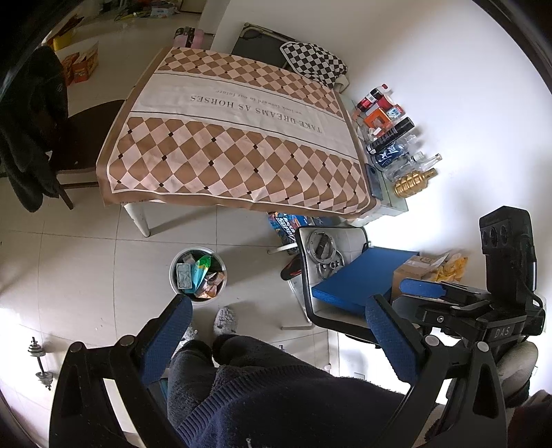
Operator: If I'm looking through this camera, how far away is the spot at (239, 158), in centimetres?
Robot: Its depth is about 51.9 centimetres.
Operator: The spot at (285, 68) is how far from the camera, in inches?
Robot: The spot at (285, 68) sits about 46.5 inches away.
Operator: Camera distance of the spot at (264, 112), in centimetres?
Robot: It's roughly 61.4 centimetres from the lens.
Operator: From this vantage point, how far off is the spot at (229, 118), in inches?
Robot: Depth: 21.4 inches.
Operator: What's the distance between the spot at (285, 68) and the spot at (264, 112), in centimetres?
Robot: Straight line: 98.3 centimetres.
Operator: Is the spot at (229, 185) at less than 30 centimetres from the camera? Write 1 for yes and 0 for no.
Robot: 0
